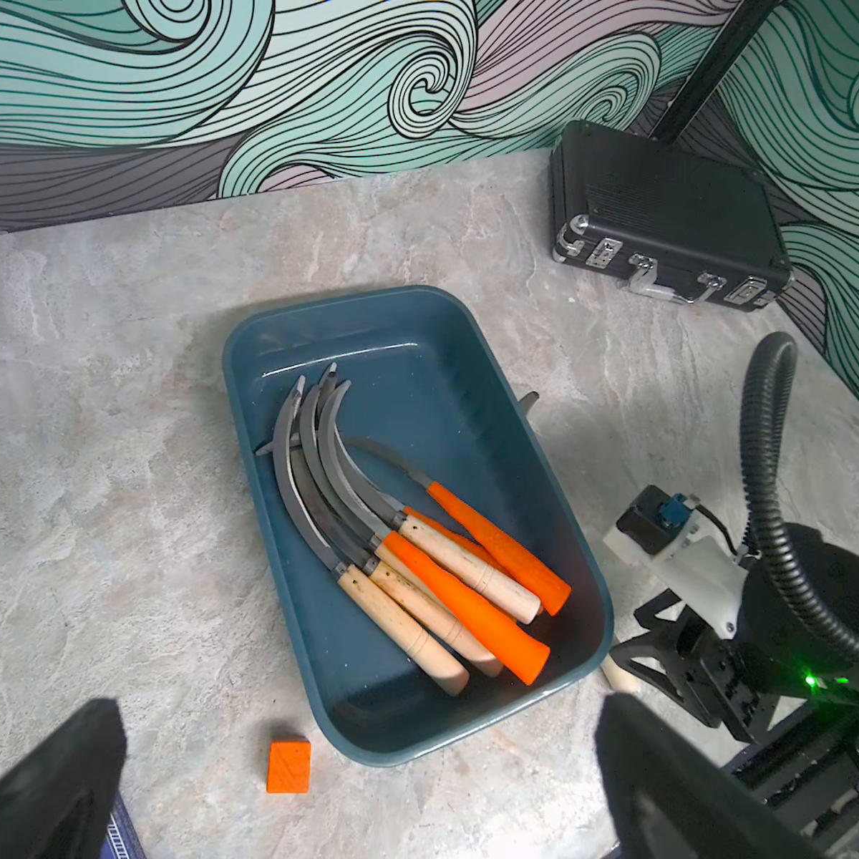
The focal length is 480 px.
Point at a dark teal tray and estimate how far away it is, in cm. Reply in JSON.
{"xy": [432, 401], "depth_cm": 50.4}
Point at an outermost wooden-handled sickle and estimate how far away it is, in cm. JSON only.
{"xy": [394, 621], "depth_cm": 40.4}
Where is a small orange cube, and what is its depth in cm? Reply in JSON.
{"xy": [289, 756], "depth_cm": 34.0}
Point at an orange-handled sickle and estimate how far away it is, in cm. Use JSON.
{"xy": [522, 565], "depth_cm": 41.9}
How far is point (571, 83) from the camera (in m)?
0.644
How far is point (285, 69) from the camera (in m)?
0.500
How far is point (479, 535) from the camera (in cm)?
43.5
